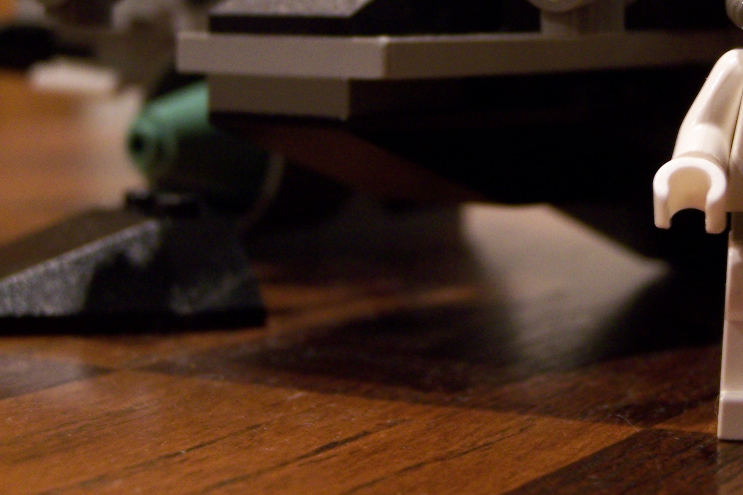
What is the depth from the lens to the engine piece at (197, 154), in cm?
27.0
